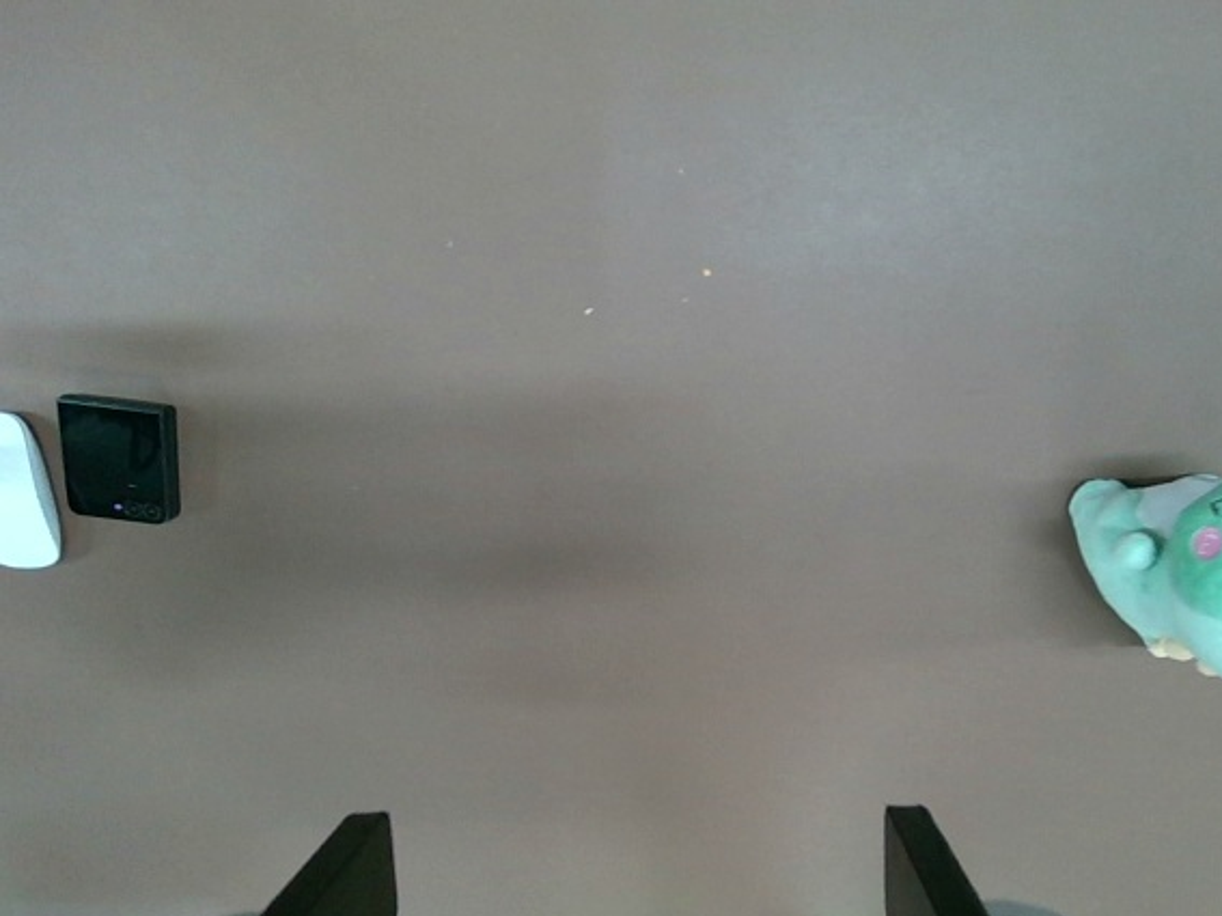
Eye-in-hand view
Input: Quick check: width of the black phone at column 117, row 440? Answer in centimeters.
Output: 8.0 centimeters
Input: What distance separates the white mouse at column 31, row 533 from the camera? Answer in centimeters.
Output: 58.5 centimeters
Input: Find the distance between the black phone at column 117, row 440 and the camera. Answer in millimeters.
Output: 566 millimeters
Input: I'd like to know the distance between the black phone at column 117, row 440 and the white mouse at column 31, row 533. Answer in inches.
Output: 3.9 inches
